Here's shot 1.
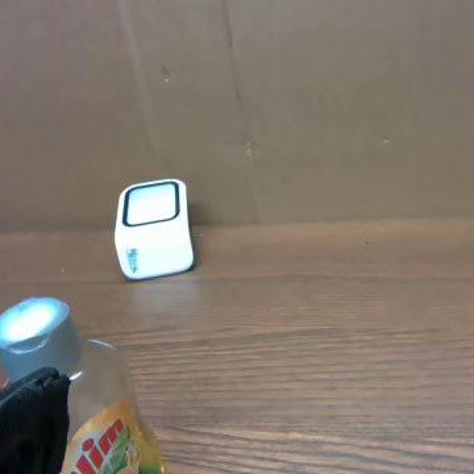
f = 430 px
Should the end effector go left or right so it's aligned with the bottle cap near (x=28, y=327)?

Left, judging by the image.

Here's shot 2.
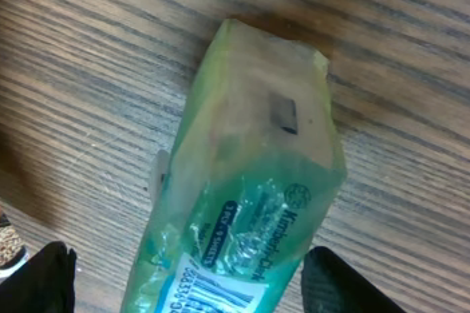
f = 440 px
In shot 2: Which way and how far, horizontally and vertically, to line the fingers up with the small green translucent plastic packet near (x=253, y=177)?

Approximately 0.3 in right and 1.3 in up.

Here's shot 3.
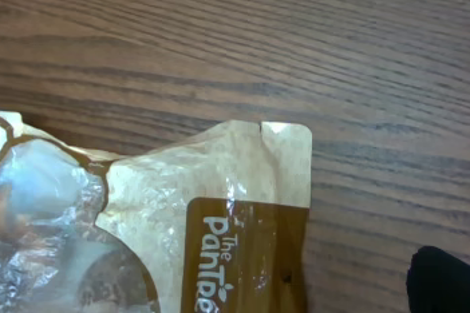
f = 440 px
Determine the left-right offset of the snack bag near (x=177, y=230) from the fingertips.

For the snack bag near (x=177, y=230): 0.5 in left.

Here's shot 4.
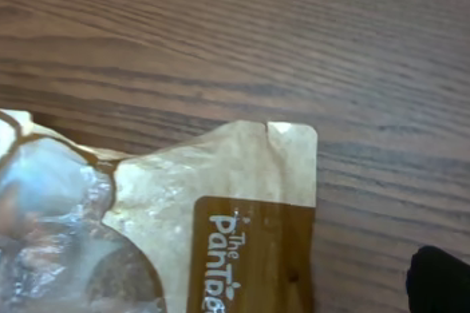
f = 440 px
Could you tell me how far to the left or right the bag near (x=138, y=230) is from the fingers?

Something like 1.2 in left.

